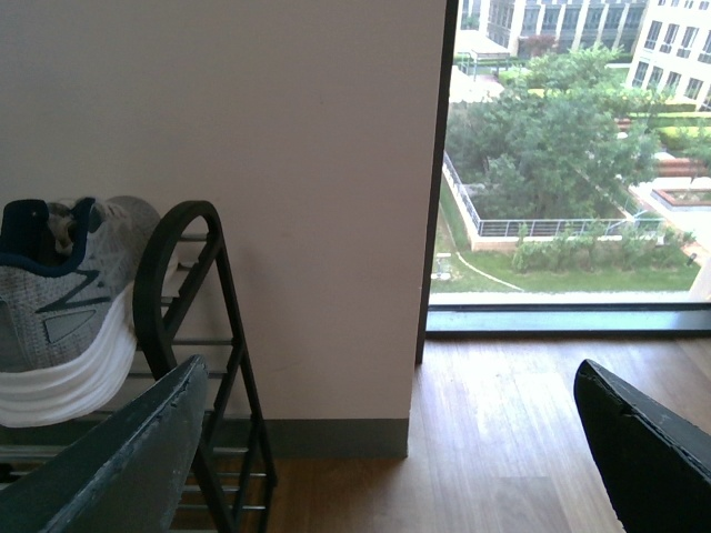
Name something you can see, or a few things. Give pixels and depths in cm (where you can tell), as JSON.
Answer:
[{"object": "wall", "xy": [279, 133], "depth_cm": 49.9}, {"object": "grey skirting", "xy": [334, 436]}, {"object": "floor-level window", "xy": [556, 167]}]

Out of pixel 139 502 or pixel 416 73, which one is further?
pixel 416 73

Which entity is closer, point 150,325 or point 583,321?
point 150,325

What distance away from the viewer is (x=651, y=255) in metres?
1.083

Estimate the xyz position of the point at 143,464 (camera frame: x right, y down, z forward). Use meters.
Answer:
(-0.036, 0.033, 0.074)

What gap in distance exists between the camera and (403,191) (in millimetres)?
545

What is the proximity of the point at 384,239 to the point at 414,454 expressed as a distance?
50.9 centimetres

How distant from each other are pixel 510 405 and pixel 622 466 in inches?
38.05

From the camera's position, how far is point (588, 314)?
1.170 m

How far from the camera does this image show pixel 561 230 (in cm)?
103.5

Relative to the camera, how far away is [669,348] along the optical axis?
1107 millimetres

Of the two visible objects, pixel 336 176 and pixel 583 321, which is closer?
pixel 336 176

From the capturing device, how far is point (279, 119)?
0.490m

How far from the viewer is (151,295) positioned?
0.309 meters

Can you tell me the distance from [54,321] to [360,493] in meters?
0.673

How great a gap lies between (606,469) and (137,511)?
0.088 meters

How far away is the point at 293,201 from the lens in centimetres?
54.2

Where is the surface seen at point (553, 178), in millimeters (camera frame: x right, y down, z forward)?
(430, -204, 957)
